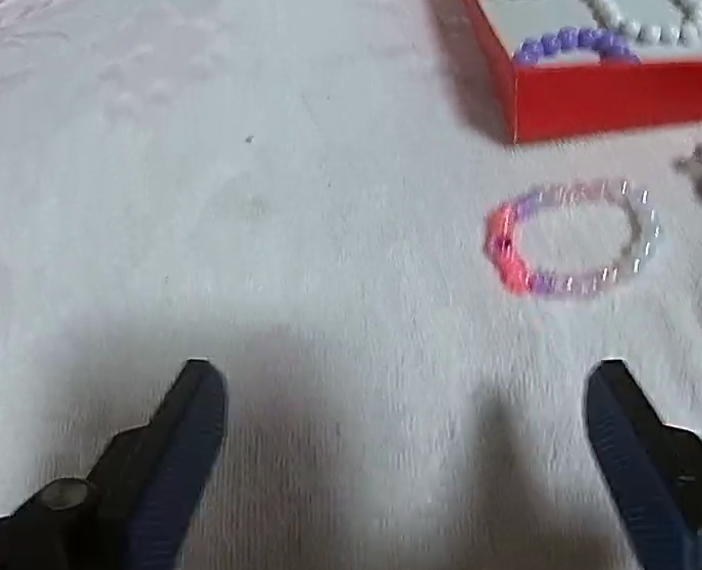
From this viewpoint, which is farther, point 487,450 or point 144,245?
point 144,245

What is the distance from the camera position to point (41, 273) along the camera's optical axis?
225mm

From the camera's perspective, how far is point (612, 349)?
0.537 feet

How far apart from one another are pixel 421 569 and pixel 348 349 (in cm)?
6.8

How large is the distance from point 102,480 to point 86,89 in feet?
0.939

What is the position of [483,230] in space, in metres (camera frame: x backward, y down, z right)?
(-0.200, -0.017, 0.043)

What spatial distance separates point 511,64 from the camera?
0.649 ft

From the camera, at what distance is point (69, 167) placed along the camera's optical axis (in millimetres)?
267

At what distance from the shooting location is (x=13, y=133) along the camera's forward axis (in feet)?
0.986

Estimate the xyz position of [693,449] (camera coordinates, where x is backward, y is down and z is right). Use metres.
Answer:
(-0.083, 0.026, 0.051)

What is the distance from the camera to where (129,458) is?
0.299ft

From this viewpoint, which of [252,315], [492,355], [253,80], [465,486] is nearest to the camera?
[465,486]

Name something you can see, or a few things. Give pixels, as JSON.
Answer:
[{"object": "pink-and-clear bead bracelet", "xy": [571, 240]}]

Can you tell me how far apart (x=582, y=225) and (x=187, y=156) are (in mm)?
161

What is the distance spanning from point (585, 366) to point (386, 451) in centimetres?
5.9

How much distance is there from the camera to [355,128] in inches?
9.72

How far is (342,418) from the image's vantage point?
0.168 metres

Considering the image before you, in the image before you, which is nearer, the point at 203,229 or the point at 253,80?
the point at 203,229
